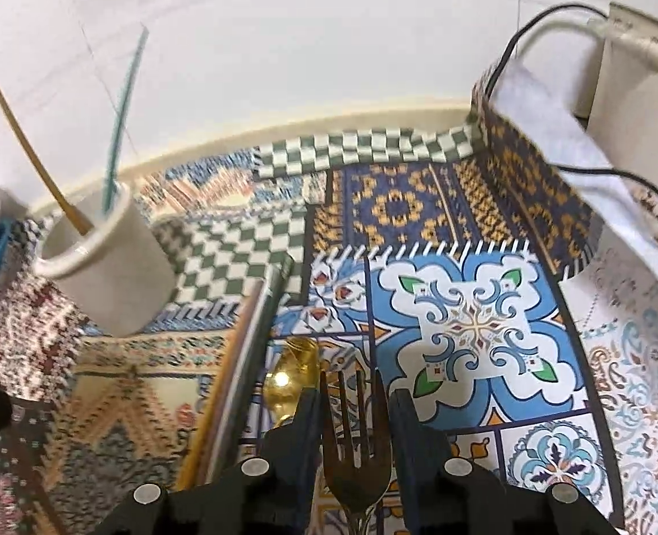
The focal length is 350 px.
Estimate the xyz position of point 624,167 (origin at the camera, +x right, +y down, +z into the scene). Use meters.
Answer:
(0.242, -0.095, 0.211)

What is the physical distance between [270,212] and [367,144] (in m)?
0.126

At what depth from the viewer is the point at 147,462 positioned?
0.175 metres

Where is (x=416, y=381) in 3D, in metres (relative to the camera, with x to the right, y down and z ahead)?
(0.049, 0.063, 0.186)

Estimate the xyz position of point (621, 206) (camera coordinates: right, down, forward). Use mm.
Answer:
(243, -62, 221)

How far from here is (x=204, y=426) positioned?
0.185 metres

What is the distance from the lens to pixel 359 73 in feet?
1.056

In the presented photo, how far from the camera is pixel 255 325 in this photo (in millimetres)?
226

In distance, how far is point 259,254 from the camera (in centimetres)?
27.8

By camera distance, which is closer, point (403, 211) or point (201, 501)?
point (201, 501)

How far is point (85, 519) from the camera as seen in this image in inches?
5.83

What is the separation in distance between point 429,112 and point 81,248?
33.6 centimetres

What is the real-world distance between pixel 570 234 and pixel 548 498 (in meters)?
0.213

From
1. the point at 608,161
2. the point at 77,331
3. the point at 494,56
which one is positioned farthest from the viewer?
the point at 494,56

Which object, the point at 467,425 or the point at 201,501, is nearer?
the point at 201,501

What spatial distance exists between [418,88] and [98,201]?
1.045 feet

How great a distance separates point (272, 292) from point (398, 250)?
96 millimetres

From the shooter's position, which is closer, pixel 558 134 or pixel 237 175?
pixel 558 134

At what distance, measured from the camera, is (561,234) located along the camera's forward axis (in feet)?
0.733

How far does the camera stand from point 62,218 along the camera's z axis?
0.223 metres

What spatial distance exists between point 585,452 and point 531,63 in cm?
37.0

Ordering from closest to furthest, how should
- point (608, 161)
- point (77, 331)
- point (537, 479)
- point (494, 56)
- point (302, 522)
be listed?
point (302, 522)
point (537, 479)
point (608, 161)
point (77, 331)
point (494, 56)

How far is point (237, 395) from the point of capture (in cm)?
19.5
